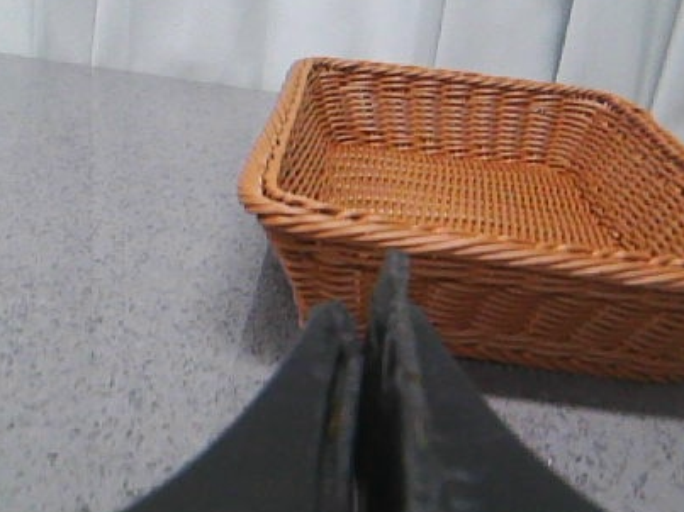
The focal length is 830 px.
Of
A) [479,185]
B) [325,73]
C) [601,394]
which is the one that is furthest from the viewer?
[325,73]

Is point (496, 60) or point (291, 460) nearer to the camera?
point (291, 460)

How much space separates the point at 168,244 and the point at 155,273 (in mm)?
35

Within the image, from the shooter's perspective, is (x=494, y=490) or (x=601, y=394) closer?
(x=494, y=490)

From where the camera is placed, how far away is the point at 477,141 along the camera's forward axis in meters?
0.604

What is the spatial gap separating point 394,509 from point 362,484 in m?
0.019

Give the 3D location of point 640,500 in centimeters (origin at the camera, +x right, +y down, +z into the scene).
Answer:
(9.9, 8.1, 28.4)

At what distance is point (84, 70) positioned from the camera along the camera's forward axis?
75.7 centimetres

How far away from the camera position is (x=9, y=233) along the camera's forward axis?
41.6cm

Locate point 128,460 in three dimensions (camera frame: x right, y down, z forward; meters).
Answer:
(-0.067, 0.063, 0.272)

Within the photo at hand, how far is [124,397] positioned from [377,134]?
346mm

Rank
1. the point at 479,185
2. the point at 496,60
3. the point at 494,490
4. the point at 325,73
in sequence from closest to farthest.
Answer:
1. the point at 494,490
2. the point at 479,185
3. the point at 325,73
4. the point at 496,60

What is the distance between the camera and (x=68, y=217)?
0.442 metres

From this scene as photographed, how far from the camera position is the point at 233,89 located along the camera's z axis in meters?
0.779

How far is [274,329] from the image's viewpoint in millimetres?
359

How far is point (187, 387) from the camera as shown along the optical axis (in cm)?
31.2

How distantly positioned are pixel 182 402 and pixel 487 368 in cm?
12.6

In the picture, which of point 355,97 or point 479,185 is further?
point 355,97

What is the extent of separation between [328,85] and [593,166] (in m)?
0.194

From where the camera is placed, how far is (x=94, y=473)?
0.265m

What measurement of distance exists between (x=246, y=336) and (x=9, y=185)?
0.207 metres

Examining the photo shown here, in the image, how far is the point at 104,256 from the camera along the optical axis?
404mm

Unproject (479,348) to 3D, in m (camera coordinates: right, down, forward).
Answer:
(0.057, 0.038, 0.345)
